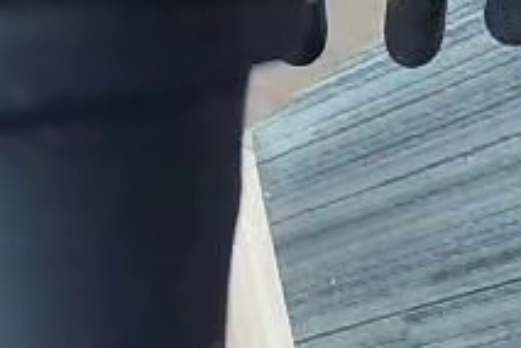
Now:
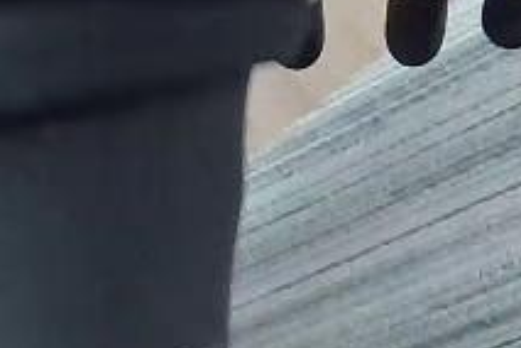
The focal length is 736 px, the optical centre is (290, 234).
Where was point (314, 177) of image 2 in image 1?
[430, 68]
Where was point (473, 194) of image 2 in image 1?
out of view
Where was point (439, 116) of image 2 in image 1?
out of view
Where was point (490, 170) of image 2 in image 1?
out of view
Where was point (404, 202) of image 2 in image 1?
out of view
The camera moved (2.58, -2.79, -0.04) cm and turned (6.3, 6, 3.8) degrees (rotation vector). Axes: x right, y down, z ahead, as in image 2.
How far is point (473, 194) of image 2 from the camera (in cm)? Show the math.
Match in image 1: out of view, so can't triangulate
Depth by eye ≈ 63.6 cm
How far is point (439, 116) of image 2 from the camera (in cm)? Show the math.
Match in image 1: out of view, so can't triangulate
Depth by eye ≈ 66.1 cm
